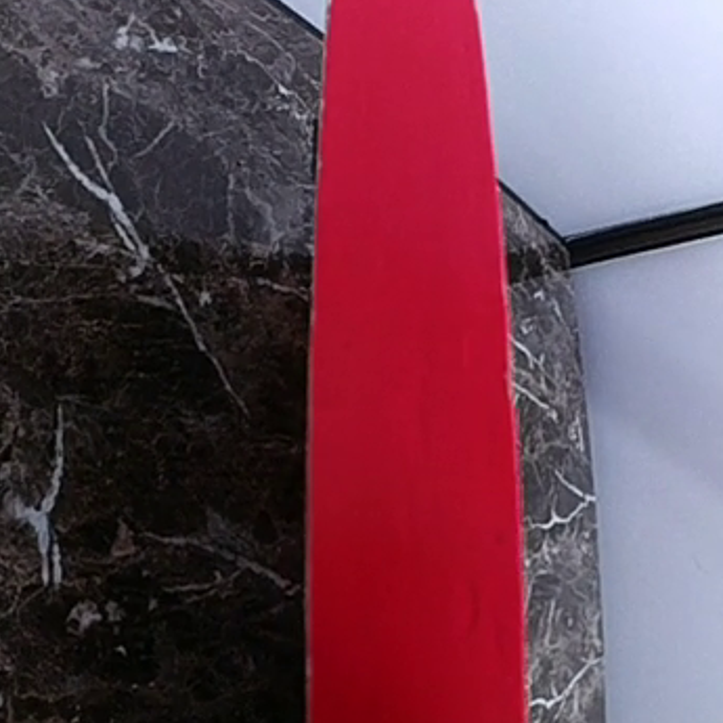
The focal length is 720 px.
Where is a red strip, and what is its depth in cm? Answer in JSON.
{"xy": [418, 642], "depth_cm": 6.7}
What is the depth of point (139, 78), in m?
0.310
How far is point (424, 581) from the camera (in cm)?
6.9
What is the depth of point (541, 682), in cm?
59.5
